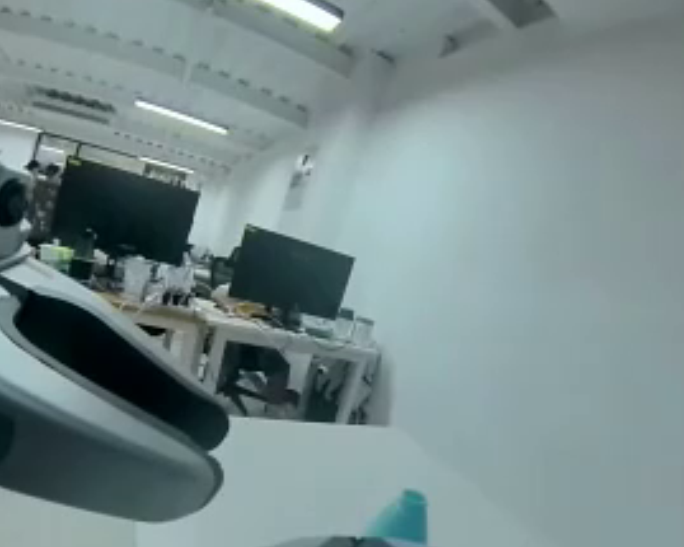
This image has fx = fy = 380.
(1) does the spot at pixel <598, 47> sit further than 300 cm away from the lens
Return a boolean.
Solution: False
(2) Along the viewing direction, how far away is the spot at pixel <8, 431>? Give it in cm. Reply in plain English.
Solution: The camera sees the spot at pixel <8, 431> at a depth of 6.9 cm.
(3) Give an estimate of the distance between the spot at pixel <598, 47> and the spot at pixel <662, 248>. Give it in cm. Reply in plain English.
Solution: The distance from the spot at pixel <598, 47> to the spot at pixel <662, 248> is 96.5 cm.
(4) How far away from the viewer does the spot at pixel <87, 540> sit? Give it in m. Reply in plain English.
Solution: Looking through the camera, the spot at pixel <87, 540> is about 0.291 m away.
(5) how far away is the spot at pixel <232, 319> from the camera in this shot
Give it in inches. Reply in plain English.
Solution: The camera is separated from the spot at pixel <232, 319> by 64.5 in.
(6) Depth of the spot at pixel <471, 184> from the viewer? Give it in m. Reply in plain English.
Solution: The spot at pixel <471, 184> lies at roughly 1.826 m from the camera.
